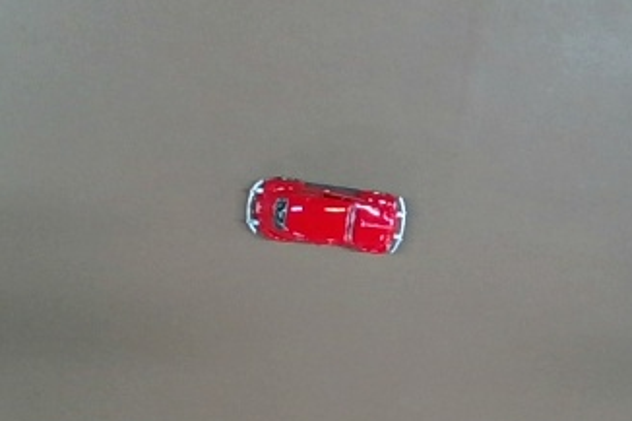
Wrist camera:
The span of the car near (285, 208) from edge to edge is 1.7 inches.
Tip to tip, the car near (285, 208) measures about 4.6 inches.
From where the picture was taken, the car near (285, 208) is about 21.4 inches away.
